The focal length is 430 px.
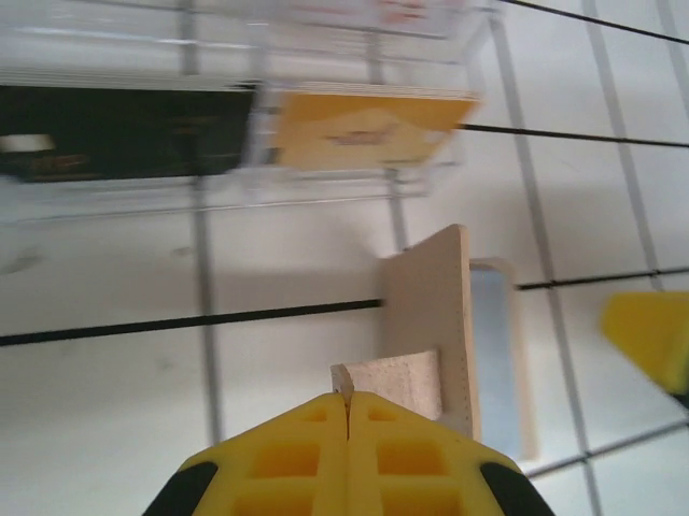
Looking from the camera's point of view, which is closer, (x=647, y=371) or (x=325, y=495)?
(x=325, y=495)

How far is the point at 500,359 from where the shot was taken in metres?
0.231

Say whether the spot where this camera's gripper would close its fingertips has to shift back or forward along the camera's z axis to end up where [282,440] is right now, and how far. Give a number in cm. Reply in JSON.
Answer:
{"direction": "back", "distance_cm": 2.3}

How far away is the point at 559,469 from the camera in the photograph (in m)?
0.232

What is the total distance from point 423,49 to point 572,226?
146mm

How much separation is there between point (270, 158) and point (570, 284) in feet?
0.652

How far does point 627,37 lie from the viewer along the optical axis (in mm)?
339

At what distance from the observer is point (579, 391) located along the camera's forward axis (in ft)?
0.815

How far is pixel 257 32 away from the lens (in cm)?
21.5

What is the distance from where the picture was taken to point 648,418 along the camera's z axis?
10.42 inches

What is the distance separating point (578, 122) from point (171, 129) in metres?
0.273

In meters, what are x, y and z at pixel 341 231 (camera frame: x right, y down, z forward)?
(0.000, -0.014, 0.212)

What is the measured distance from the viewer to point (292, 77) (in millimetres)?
218

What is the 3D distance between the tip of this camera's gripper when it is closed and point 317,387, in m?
0.102

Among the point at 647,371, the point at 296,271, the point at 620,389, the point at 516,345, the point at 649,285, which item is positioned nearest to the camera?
the point at 647,371

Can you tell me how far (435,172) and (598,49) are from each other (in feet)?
0.649

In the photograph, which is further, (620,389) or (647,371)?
(620,389)

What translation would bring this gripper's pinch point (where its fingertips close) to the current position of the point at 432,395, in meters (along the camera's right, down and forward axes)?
(0.028, 0.010, 0.046)

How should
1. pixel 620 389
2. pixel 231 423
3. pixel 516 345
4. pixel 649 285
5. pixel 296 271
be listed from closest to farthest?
pixel 231 423 → pixel 296 271 → pixel 516 345 → pixel 620 389 → pixel 649 285

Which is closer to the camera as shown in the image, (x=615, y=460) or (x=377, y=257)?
(x=377, y=257)

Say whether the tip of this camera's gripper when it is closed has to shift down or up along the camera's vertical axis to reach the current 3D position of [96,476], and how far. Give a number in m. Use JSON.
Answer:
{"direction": "down", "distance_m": 0.045}

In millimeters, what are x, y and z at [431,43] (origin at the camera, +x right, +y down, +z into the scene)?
(54, -133, 259)

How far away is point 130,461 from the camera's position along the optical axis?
160 mm

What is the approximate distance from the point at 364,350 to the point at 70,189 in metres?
0.144

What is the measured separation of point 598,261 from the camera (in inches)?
10.88

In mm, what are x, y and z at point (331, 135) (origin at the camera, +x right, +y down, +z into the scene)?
(-5, -54, 185)
